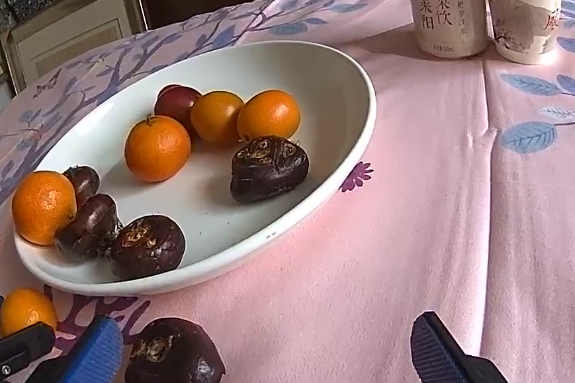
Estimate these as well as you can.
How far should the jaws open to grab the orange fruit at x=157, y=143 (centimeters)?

4.5

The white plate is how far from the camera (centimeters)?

26.5

